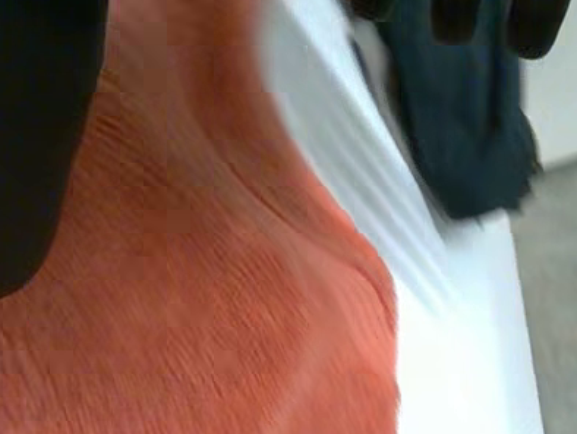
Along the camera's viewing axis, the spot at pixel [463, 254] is 523 mm out.
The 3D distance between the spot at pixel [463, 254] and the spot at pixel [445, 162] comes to 126 mm.
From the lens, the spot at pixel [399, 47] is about 409 mm away.
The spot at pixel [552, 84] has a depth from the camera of 733 mm.
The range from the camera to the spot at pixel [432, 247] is 446 mm.
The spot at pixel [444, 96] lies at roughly 428 mm from the camera.
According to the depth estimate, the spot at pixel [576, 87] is 732 mm from the camera.
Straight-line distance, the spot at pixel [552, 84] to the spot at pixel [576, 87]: 32 mm.
